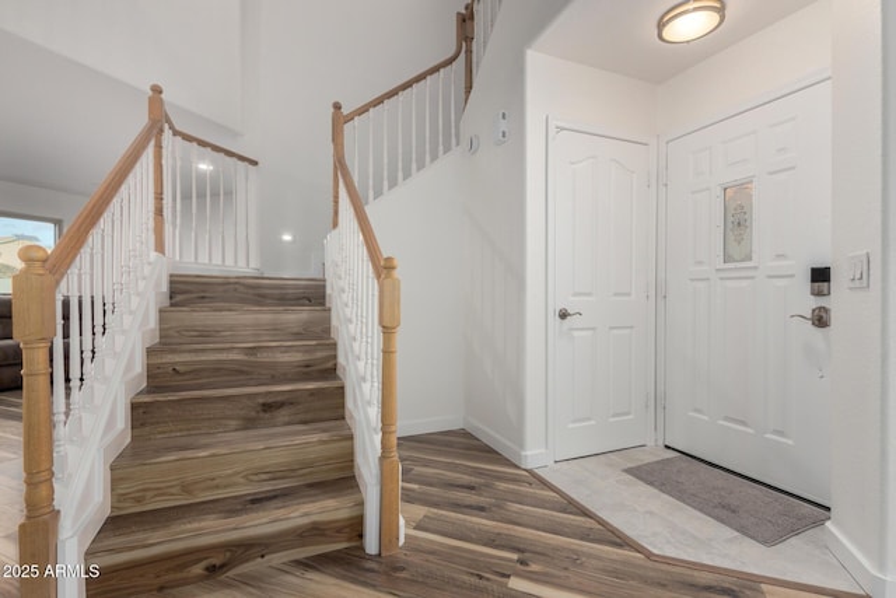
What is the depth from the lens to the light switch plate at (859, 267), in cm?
139.1
